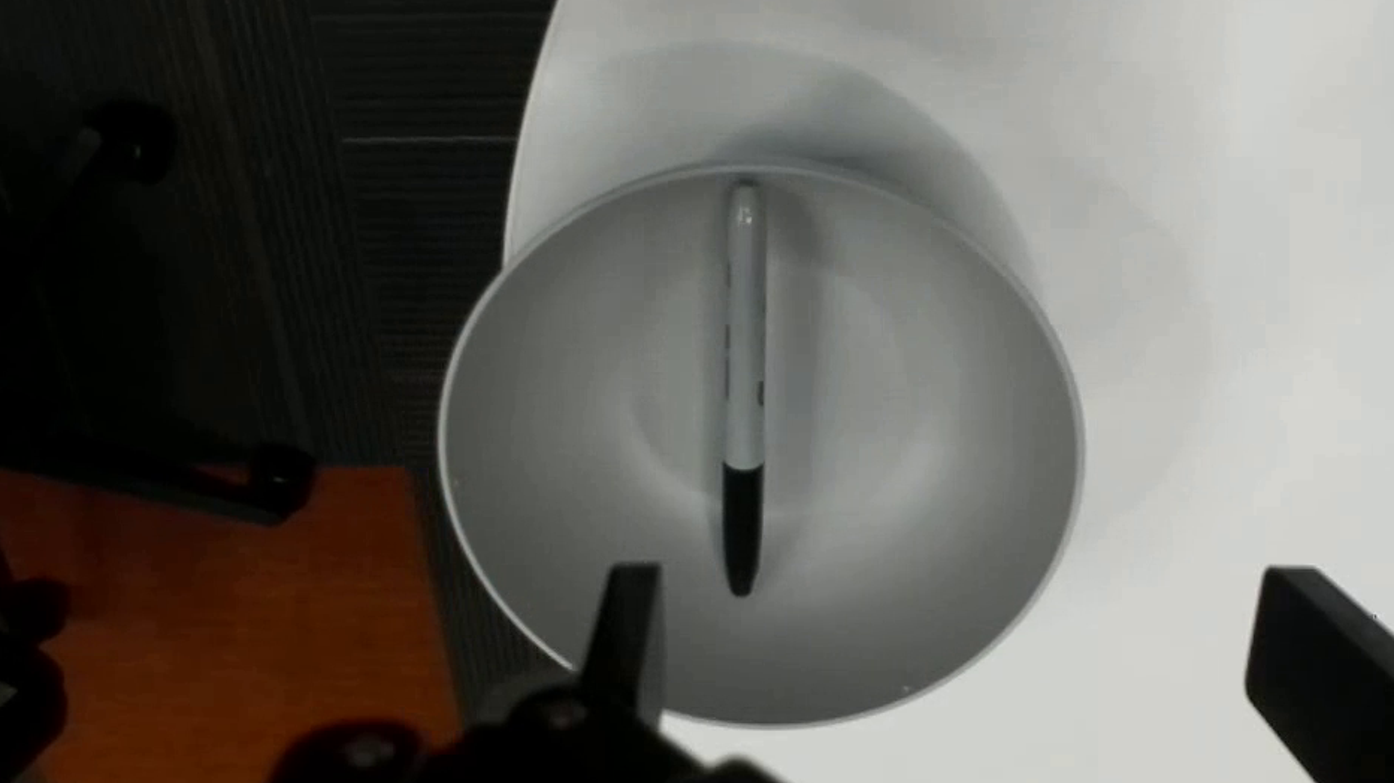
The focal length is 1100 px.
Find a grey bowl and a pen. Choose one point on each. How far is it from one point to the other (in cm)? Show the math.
Grey bowl: at (949, 571), depth ≈ 34.3 cm
Pen: at (744, 345), depth ≈ 31.7 cm
Gap in the image plane ≈ 9.3 cm
Depth gap = 34.3 − 31.7 = 2.6 cm
Total distance = √(gap in the image plane² + depth gap²) = √(9.3² + 2.6²) = 9.7 cm
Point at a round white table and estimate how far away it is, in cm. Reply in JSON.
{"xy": [1278, 287], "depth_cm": 32.6}
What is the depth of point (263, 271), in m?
1.11
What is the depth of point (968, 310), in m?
0.32
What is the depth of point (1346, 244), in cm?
31.8
